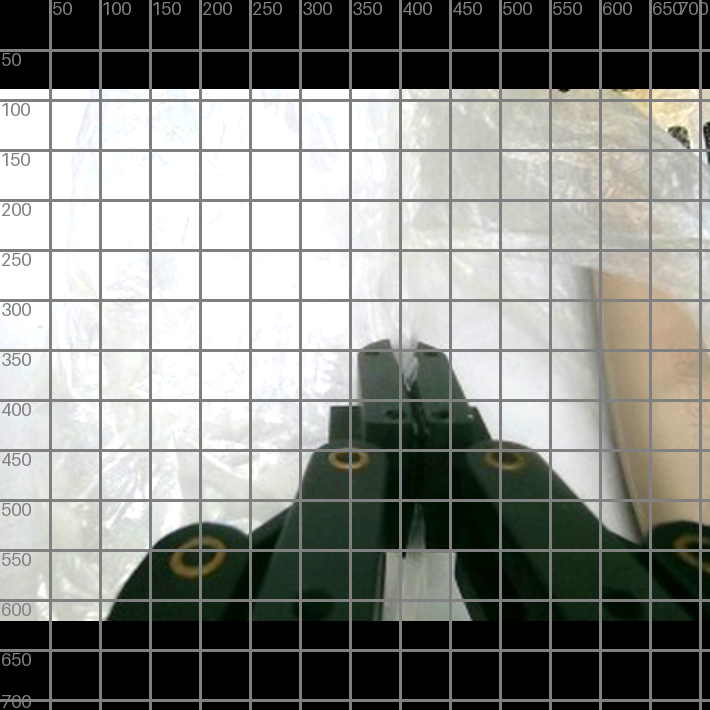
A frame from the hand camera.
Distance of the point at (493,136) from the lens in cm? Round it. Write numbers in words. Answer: eighteen centimetres
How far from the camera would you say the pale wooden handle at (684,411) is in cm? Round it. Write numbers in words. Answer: eleven centimetres
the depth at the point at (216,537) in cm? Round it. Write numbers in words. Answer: six centimetres
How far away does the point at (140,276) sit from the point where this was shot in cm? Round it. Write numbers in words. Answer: twelve centimetres
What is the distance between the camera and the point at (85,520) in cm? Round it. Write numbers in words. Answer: nine centimetres
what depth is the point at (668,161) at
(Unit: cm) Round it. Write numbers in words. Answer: seventeen centimetres
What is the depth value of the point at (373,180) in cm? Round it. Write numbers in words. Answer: sixteen centimetres
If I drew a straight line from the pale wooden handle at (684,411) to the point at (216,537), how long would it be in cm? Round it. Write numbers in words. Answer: eleven centimetres
